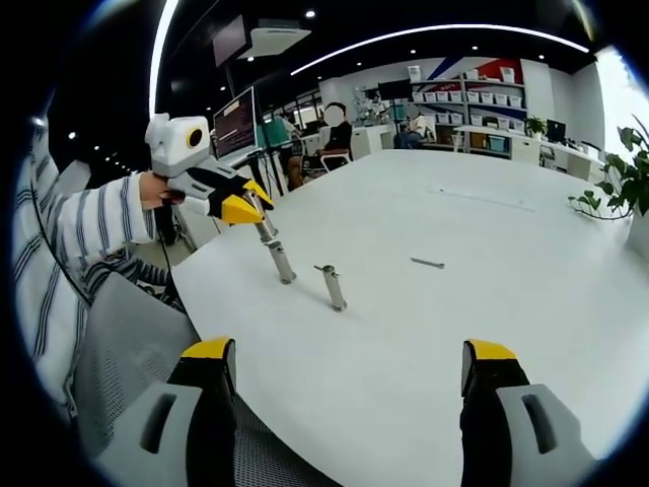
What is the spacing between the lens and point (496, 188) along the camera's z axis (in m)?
0.466

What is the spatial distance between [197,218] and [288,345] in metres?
1.967

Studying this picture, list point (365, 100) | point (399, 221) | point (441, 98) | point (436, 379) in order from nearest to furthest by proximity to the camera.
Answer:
1. point (436, 379)
2. point (399, 221)
3. point (441, 98)
4. point (365, 100)

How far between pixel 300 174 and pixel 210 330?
7.292ft

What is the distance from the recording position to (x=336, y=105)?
2.094m

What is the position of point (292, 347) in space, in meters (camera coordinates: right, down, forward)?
(-0.051, 0.112, 0.221)

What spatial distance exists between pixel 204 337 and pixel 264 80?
2.107 meters

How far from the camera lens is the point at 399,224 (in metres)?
0.397

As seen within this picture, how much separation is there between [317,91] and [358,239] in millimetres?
6491

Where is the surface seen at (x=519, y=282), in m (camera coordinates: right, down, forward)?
(0.250, 0.047, 0.213)

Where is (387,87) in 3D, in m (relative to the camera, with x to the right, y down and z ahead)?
(0.946, -3.020, 3.127)

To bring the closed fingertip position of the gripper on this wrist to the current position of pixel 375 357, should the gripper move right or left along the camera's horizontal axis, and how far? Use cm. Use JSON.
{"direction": "right", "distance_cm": 3.4}

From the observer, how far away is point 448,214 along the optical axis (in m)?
0.395

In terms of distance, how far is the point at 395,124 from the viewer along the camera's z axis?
138.35 inches

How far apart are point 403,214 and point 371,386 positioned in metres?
0.344

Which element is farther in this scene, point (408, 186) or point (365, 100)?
point (365, 100)

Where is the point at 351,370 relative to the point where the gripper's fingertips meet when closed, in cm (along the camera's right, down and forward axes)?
(1.0, 5.9, 6.1)

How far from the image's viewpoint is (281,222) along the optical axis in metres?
0.514

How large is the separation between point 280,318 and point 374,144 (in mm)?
3706

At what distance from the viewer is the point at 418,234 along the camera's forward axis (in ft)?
1.173

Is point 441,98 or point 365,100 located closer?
point 441,98

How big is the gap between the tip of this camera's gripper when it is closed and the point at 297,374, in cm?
10.5

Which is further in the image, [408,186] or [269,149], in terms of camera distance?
[269,149]

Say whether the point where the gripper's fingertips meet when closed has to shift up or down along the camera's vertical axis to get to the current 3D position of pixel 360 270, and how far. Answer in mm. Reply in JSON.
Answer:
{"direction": "up", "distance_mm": 30}

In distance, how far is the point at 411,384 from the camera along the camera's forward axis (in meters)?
0.160

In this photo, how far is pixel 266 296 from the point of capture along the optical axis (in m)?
0.302

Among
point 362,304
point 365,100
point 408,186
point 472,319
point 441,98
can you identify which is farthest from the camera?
point 365,100
